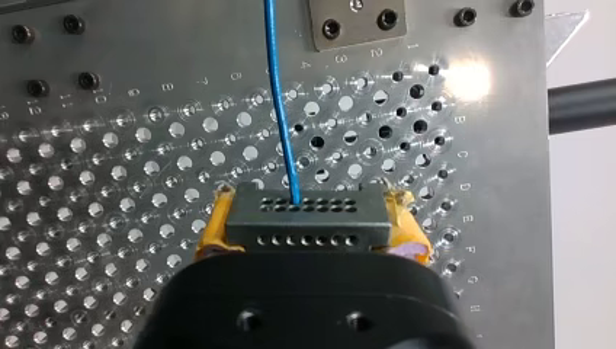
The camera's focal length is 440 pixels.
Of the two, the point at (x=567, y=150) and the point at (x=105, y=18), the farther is the point at (x=567, y=150).
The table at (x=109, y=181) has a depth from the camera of 27.7 cm.
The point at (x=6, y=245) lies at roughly 27.9 cm from the camera.
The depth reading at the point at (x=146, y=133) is 27.6 cm.
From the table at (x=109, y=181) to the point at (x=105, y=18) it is 9.8 cm.
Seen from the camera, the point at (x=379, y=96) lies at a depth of 26.9 cm.
